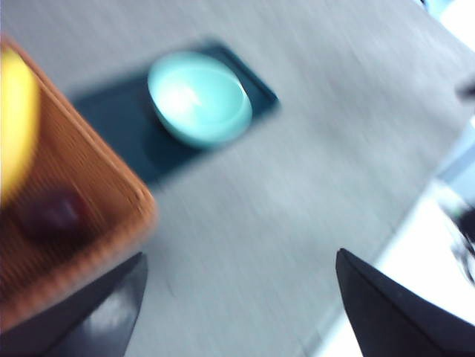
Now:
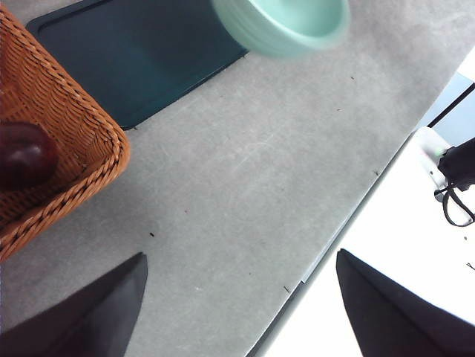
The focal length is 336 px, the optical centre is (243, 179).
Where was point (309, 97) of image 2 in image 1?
[321, 152]
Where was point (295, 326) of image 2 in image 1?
out of view
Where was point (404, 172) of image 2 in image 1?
[419, 226]
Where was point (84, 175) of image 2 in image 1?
[111, 232]
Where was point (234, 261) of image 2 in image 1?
[250, 317]
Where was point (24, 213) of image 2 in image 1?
[54, 268]
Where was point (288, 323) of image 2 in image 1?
out of view
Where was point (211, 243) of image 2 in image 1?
[228, 298]
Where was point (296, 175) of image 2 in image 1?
[311, 229]
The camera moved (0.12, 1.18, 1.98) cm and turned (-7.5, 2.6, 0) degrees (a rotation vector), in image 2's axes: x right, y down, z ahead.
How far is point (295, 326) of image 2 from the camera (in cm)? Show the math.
Match in image 1: out of view, so can't triangulate
Estimated depth ≈ 36.2 cm
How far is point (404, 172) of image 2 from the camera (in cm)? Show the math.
Match in image 1: (419, 226)
Lens distortion: small
Without the rotation = (419, 226) rotated by (7.5, -2.6, 0) degrees = (398, 181)
Parallax in y = 181 - 172 = 9 px, too small to triangulate
Estimated depth ≈ 49.3 cm
